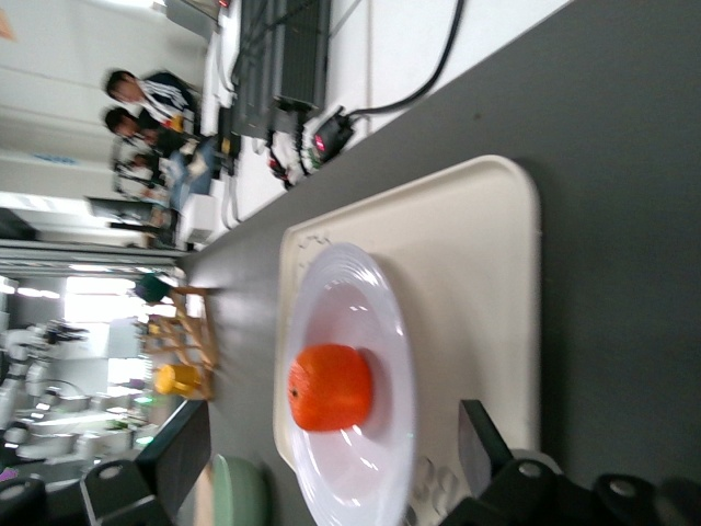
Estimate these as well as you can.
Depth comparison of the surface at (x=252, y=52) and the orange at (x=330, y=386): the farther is the surface at (x=252, y=52).
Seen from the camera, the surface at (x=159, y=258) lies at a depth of 1377 millimetres.
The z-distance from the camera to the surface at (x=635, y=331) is 166 millimetres.
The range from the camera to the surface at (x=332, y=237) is 424 millimetres.
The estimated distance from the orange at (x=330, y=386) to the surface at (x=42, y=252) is 1291 millimetres.
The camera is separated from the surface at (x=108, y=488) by 100 millimetres.
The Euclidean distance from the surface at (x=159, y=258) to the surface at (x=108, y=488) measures 1403 millimetres.
